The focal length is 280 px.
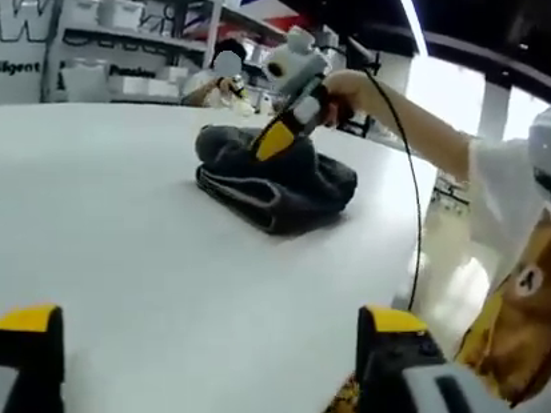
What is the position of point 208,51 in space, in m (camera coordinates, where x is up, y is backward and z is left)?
(1.516, -2.384, 0.605)

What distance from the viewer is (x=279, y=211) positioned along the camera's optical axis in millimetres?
280

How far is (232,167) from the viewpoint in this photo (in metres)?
0.33

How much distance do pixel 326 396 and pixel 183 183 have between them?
0.32m

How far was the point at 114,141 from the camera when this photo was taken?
47.6 cm

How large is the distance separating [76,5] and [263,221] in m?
2.30

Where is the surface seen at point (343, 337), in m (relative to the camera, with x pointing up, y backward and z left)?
(-0.092, -0.180, -0.051)

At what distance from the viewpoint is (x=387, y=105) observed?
0.35 meters

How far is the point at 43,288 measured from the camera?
0.13 metres

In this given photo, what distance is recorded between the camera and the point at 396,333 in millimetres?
93

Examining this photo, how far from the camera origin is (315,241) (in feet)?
1.00

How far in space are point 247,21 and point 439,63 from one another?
4261 millimetres

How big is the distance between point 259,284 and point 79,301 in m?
0.13

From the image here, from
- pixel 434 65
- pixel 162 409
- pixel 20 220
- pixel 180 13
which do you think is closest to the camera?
pixel 162 409

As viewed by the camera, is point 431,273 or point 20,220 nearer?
point 20,220

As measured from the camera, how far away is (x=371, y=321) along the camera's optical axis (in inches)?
4.07

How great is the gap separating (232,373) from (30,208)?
0.802 ft

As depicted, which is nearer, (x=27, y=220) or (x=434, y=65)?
(x=27, y=220)

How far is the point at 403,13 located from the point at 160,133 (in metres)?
5.01

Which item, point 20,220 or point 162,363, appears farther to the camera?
point 20,220

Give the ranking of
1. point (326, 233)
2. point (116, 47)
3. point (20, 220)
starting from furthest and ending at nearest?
point (116, 47)
point (326, 233)
point (20, 220)

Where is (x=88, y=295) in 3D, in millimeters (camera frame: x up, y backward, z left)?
(-62, -147, 118)

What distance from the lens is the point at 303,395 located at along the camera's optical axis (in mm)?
131
